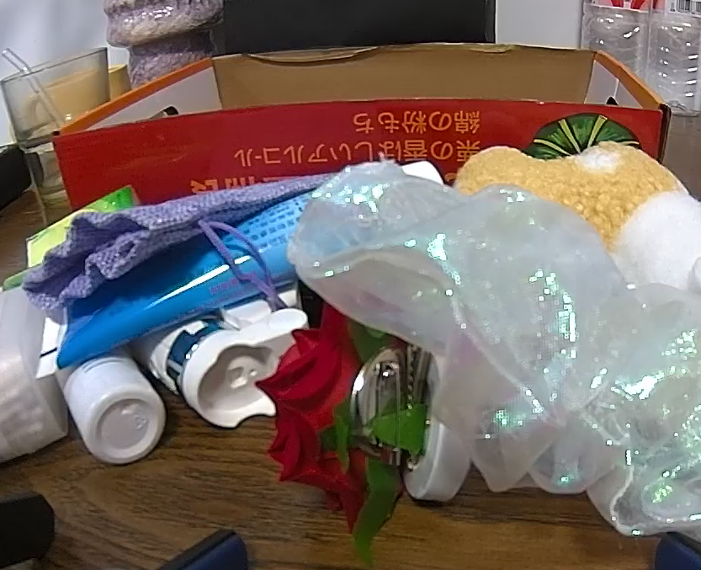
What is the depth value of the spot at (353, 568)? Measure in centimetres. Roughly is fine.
15 cm.
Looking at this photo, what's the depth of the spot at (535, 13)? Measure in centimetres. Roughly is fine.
59 cm.
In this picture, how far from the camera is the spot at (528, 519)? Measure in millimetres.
154 mm.
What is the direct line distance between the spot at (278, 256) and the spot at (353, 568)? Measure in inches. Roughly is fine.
4 in.
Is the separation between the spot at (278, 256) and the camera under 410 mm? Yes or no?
Yes.
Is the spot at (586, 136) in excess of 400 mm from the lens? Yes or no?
No.
